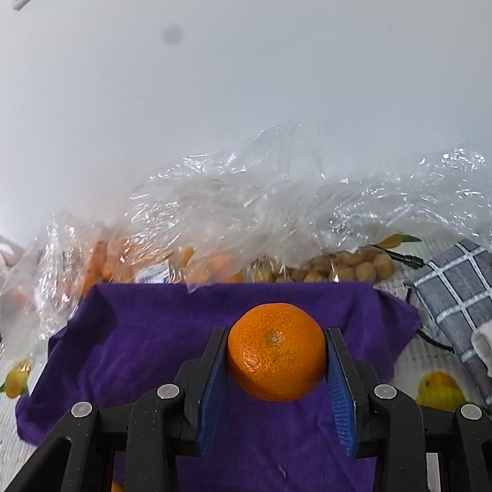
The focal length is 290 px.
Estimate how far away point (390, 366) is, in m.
0.199
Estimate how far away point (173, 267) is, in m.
0.322
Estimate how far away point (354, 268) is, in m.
0.303
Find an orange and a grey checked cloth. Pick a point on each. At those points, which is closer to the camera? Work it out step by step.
Orange: at (277, 350), depth ≈ 9.8 cm
Grey checked cloth: at (457, 290), depth ≈ 23.0 cm
Depths: 9.8 < 23.0
Answer: orange
